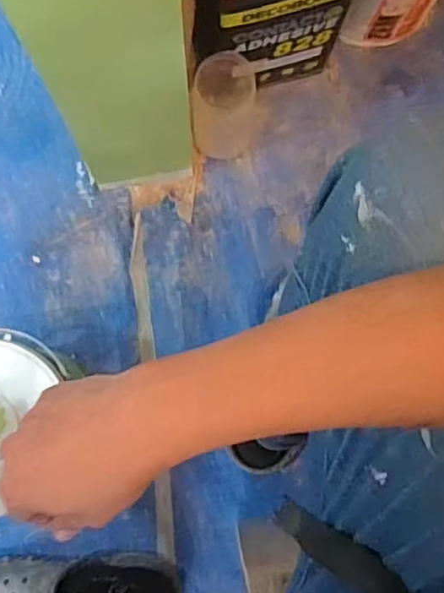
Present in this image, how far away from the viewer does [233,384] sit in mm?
304

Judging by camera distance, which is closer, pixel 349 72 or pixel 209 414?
pixel 209 414

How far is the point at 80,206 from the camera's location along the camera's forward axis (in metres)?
0.83

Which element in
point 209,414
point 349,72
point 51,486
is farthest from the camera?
point 349,72

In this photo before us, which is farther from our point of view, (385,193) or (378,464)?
(378,464)

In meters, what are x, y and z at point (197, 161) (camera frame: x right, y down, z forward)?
(-0.035, -0.184, 0.838)

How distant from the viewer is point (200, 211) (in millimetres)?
838

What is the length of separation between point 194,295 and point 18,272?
0.24m

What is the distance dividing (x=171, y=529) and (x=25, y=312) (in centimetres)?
34.8

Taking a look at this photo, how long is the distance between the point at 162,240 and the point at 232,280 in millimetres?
110

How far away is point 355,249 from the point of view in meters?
0.37

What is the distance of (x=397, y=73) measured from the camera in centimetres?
86.5

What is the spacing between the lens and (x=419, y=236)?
351 mm

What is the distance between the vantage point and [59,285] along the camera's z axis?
0.82 meters

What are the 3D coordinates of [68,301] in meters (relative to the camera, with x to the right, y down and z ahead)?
(-0.209, 0.006, 0.819)

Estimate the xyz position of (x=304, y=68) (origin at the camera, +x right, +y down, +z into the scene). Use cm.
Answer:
(10.9, -30.4, 82.8)

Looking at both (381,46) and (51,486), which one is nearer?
(51,486)

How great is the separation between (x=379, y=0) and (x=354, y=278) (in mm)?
560

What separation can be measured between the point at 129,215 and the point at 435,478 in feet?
1.86

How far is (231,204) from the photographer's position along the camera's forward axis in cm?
84.5

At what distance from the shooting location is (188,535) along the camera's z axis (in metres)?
0.79

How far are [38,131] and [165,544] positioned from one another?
586 millimetres

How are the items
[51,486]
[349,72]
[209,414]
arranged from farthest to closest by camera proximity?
[349,72] → [51,486] → [209,414]
